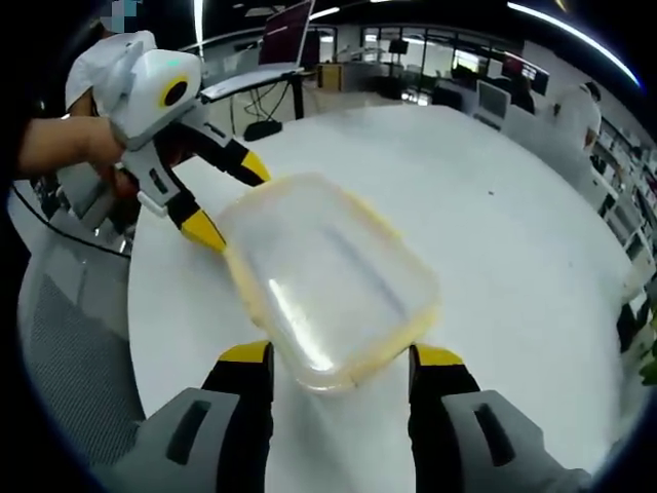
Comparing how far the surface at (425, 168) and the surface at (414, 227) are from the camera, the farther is the surface at (425, 168).
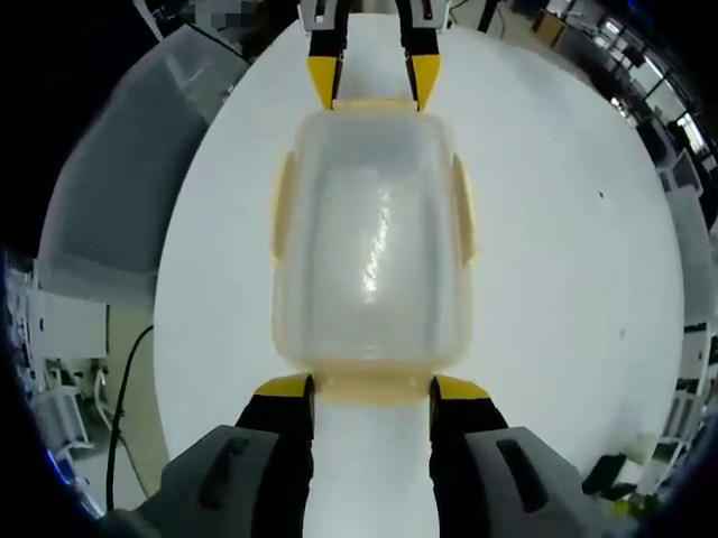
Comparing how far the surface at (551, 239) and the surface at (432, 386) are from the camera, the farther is the surface at (551, 239).
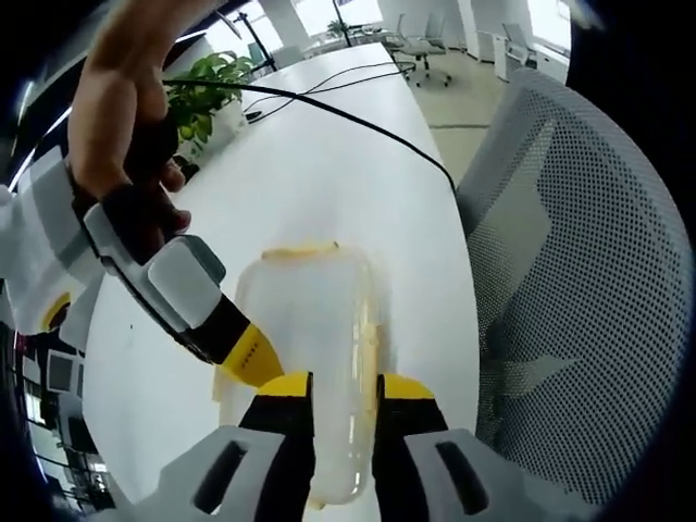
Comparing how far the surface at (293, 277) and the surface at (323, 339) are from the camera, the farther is the surface at (293, 277).
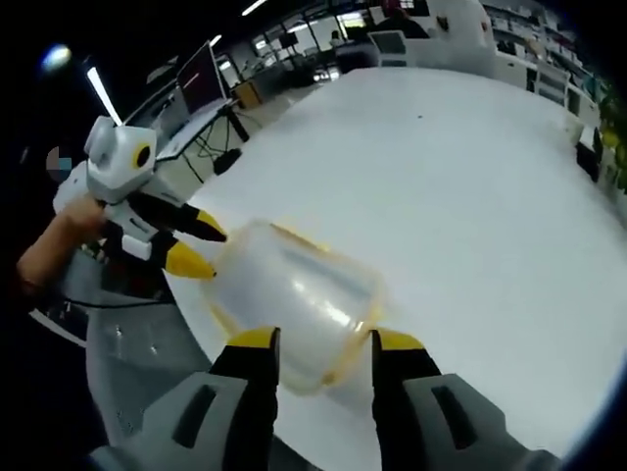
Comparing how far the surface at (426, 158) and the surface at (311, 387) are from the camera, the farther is the surface at (426, 158).
